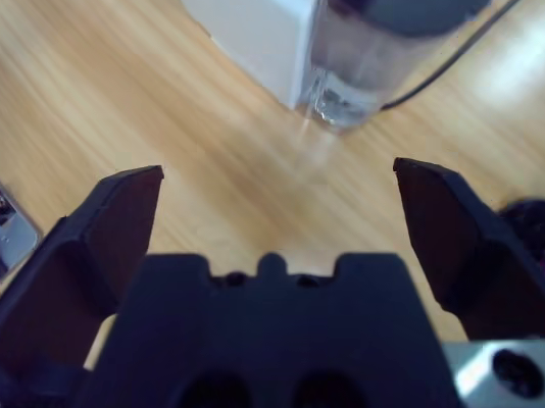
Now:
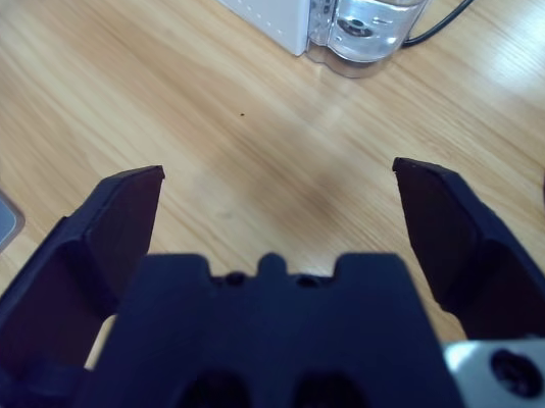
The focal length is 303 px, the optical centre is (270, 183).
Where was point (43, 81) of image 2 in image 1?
[63, 111]
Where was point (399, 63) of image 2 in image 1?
[376, 123]
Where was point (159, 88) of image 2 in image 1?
[168, 127]
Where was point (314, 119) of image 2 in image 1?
[300, 165]
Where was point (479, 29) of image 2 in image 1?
[446, 97]
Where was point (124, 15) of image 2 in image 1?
[139, 57]
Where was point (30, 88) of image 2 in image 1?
[50, 116]
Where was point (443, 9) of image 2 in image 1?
[417, 76]
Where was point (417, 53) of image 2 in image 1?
[392, 115]
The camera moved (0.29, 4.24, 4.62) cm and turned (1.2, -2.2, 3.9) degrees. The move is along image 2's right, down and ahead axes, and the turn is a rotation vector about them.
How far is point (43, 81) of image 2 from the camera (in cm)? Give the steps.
Match in image 1: (63, 111)
Lens distortion: small
Without the rotation = (63, 111) rotated by (-1.2, 2.2, -3.9) degrees = (76, 133)
Parallax in y = 133 - 81 = 52 px
Pixels from centre = 133 - 183 = -50 px
Depth = (focal length × move down - pixels from centre × move ahead) / parallax = (303 × 4.24 - (-50) × 4.62) / 52 = (1284.72 - (-231)) / 52 = 1515.72 / 52 = 29.1 cm
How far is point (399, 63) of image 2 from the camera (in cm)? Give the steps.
Match in image 1: (376, 123)
Lens distortion: small
Without the rotation = (376, 123) rotated by (-1.2, 2.2, -3.9) degrees = (385, 121)
Parallax in y = 121 - 63 = 58 px
Pixels from centre = 121 - 183 = -62 px
Depth = (focal length × move down - pixels from centre × move ahead) / parallax = (303 × 4.24 - (-62) × 4.62) / 58 = (1284.72 - (-286.44)) / 58 = 1571.16 / 58 = 27.1 cm
